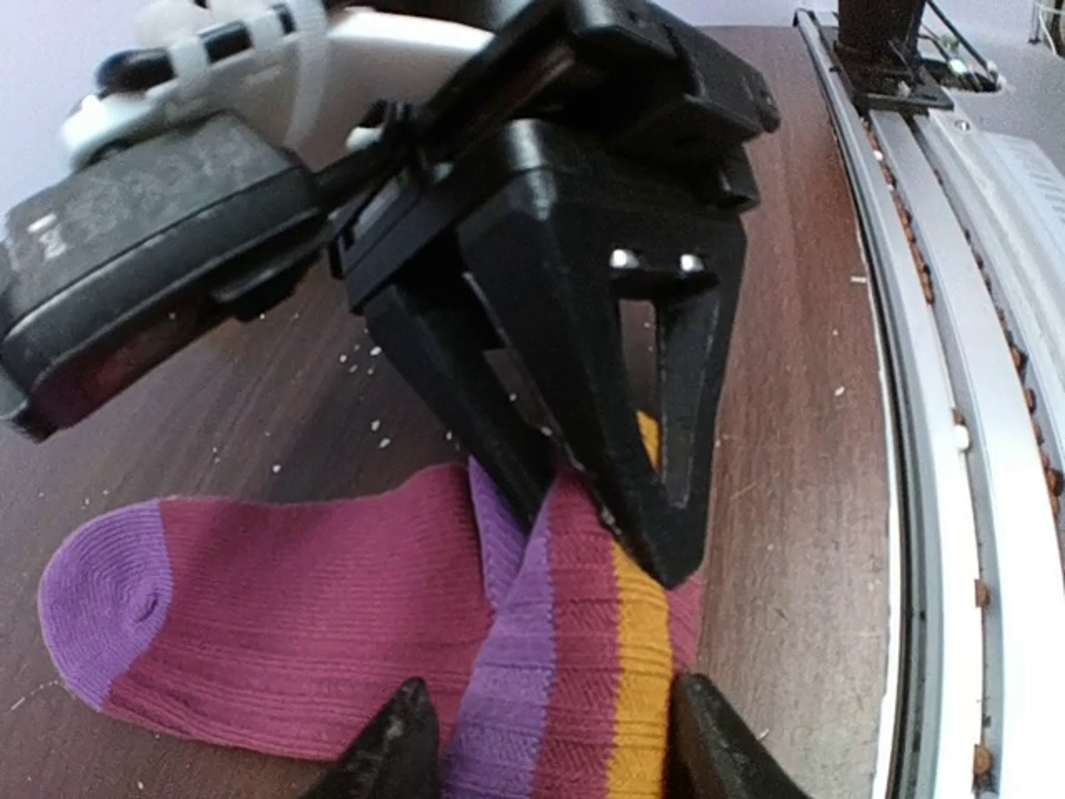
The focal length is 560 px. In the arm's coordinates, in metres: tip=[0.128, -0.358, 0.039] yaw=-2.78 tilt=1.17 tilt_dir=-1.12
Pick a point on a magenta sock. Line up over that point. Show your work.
Magenta sock: pixel (260, 628)
Going straight down, the gripper lands at: (552, 701)
Gap right in the picture ≈ -0.092 m
Gap up in the picture ≈ 0.023 m
Picture right, in the arm's axes = (cos(yaw), sin(yaw)) = (cos(-2.78), sin(-2.78)) = (-0.935, -0.354)
Picture up, in the arm's axes = (-sin(yaw), cos(yaw)) = (0.354, -0.935)
Move = gap right × picture right + gap up × picture up = -0.092 × (-0.935, -0.354) + 0.023 × (0.354, -0.935) = (0.094, 0.011) m
New position = tip + move = (0.128, -0.358) + (0.094, 0.011) = (0.222, -0.347) m
Length of the move = √(0.094² + 0.011²) = 0.095 m
Already lined up (within 0.02 m)? 0.095 ≥ 0.02, so no
